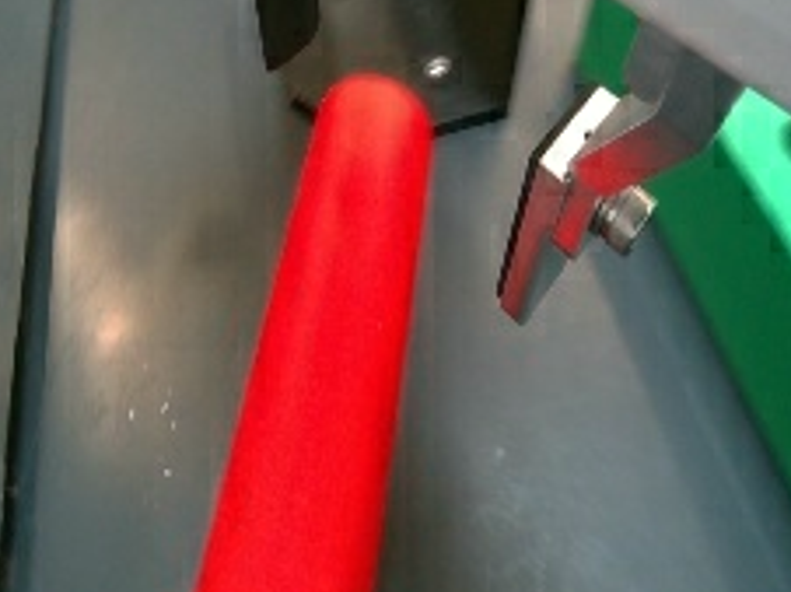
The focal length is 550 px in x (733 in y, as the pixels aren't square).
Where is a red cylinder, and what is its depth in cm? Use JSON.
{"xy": [288, 569], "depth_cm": 13.7}
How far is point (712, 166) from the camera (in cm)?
20.0
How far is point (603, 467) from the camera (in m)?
0.194
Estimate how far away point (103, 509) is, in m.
0.193
